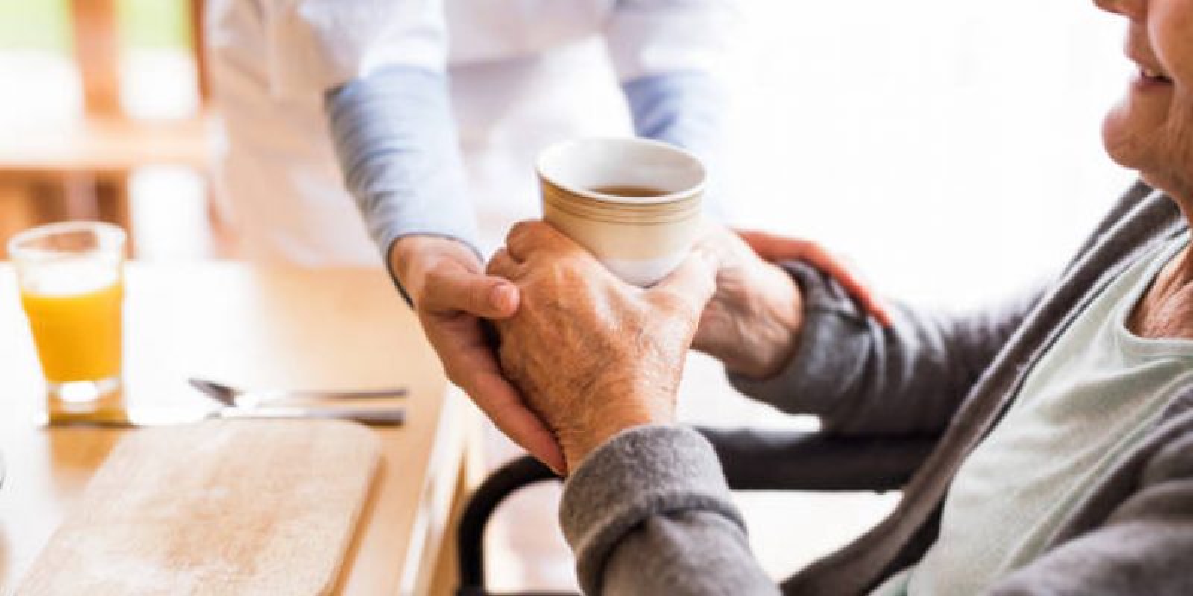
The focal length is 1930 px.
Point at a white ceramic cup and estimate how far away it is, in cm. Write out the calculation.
Pixel: (621, 201)
Edges: (539, 161), (698, 236)
Span in the image = sqrt((698 - 539)^2 + (236 - 161)^2) = 176 px
True span: about 9.3 cm
Depth = focal length * true span / span in the image = 1930 * 9.3 / 176 = 102.0 cm
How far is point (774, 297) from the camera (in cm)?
115.7
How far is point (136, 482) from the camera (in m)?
1.012
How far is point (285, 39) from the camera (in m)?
1.243
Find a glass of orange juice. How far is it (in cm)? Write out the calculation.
Pixel: (73, 304)
Edges: (63, 222), (85, 403)
Span in the image = sqrt((85 - 63)^2 + (403 - 222)^2) = 182 px
True span: about 10.6 cm
Depth = focal length * true span / span in the image = 1930 * 10.6 / 182 = 112.4 cm
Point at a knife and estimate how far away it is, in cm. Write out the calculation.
Pixel: (233, 414)
Edges: (42, 420), (403, 411)
Span in the image = sqrt((403 - 42)^2 + (420 - 411)^2) = 361 px
True span: about 20.4 cm
Depth = focal length * true span / span in the image = 1930 * 20.4 / 361 = 109.1 cm
